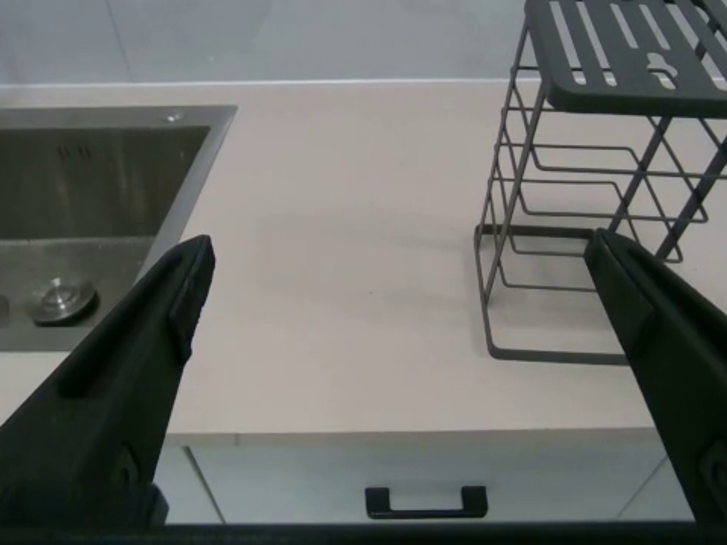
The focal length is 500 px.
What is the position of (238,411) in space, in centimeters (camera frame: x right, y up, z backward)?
(-8.5, -9.5, -33.7)

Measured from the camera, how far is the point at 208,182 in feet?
1.797

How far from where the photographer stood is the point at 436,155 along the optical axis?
0.588 m

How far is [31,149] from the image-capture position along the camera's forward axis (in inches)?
25.78

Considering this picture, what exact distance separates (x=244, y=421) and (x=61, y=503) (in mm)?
279

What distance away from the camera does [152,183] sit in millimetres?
677

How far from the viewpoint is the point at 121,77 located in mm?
750

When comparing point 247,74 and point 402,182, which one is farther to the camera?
point 247,74

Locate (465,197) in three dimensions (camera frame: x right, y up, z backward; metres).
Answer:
(0.108, 0.079, -0.524)

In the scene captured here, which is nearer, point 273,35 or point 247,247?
point 247,247

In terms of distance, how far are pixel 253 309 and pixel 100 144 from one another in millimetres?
406

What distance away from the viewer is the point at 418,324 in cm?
39.3

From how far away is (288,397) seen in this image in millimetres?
345

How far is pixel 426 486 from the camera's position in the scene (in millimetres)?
389

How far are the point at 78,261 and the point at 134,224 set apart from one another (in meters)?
0.091

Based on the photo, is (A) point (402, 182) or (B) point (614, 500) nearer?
(B) point (614, 500)

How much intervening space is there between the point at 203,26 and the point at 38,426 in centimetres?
75.3
